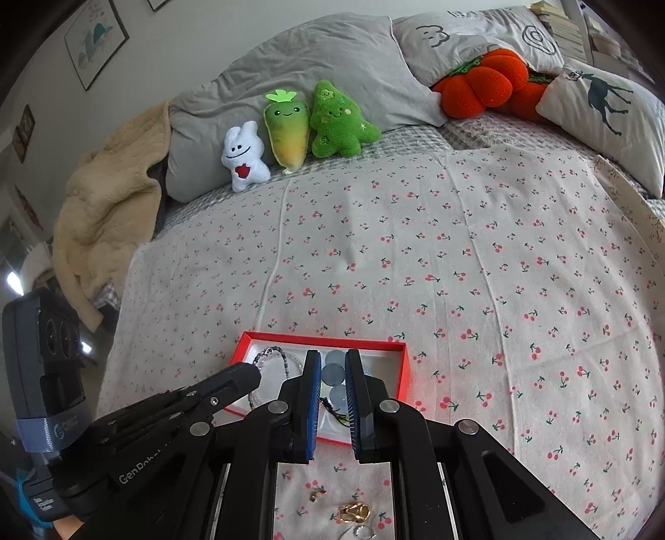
1. I'd like the distance from the camera to the blue beads at 332,372. Use centimeters.
12
2. What's the straight distance from the spot at pixel 135,247 over to the blue beads at 332,372 in centimeters?
90
3. What is the depth value of the spot at pixel 266,155 in centimeters?
58
4. So is the spot at pixel 392,406 further from the camera than 4 cm, would you say?
Yep
5. Which is the more faraway one, the spot at pixel 422,246 or the spot at pixel 385,432?
spot at pixel 422,246
6. Would you say the spot at pixel 230,297 or the spot at pixel 135,247 is farther from the camera?
spot at pixel 135,247
7. The spot at pixel 191,165 is how far from the camera in centimeters?
63
